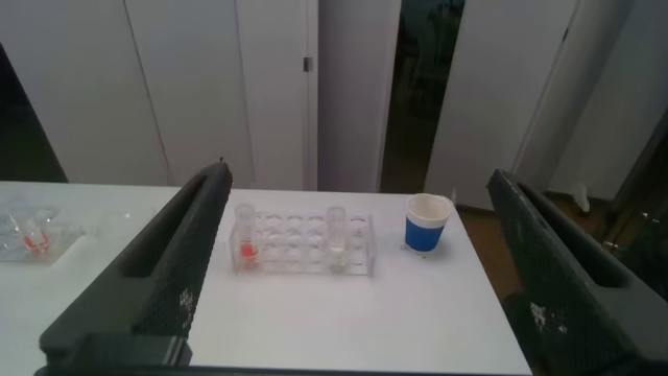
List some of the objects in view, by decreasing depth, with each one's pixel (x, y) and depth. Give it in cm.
1. blue and white cup: [427, 214]; 60.3 cm
2. clear plastic test tube: [244, 213]; 58.3 cm
3. clear plastic bag: [28, 233]; 57.6 cm
4. clear plastic test tube: [335, 216]; 54.8 cm

